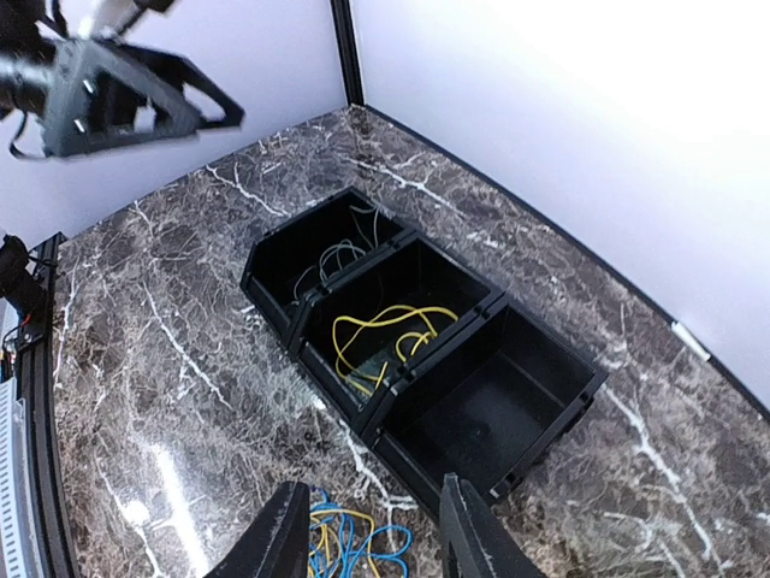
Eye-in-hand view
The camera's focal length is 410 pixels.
Prompt: Does dragging the marble leftward take it away from the middle of the image?
Response: yes

Prompt: Which way, left or right, should a helper shove the marble, as seen by the camera, so the gap between it and the gripper shrinks?
Response: right

